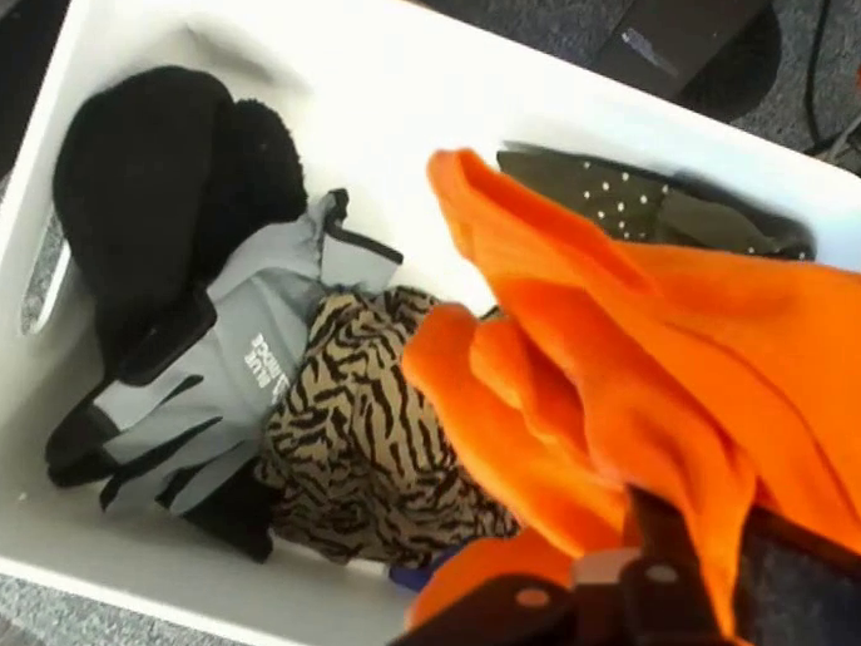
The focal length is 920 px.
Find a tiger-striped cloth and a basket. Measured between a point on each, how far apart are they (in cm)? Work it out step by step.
Tiger-striped cloth: at (367, 442), depth ~ 51.0 cm
Basket: at (406, 60), depth ~ 45.8 cm
Offset in the image plane ~ 19.4 cm
Depth offset = 51.0 - 45.8 = 5.2 cm
Total distance = sqrt(offset in the image plane**2 + depth offset**2) = sqrt(19.4**2 + 5.2**2) = 20.1 cm
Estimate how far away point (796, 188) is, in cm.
46.6
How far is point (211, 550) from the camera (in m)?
0.512
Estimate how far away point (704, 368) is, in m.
0.164
